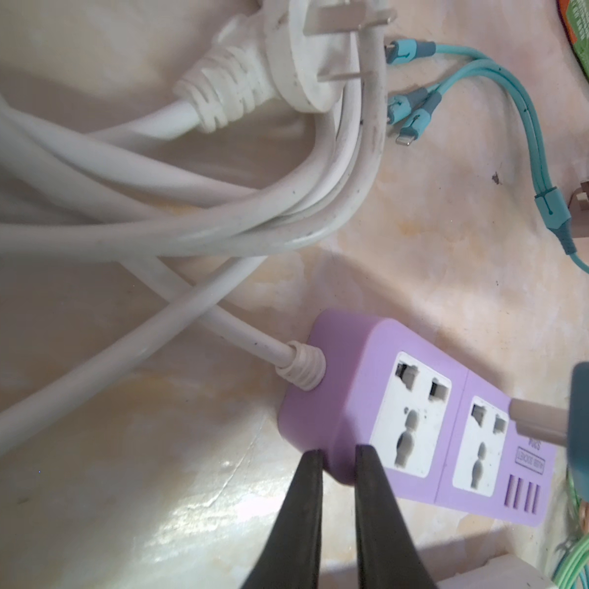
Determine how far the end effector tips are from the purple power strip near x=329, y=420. The straight-line distance between the gripper tips and the purple power strip near x=329, y=420 is 13 mm.
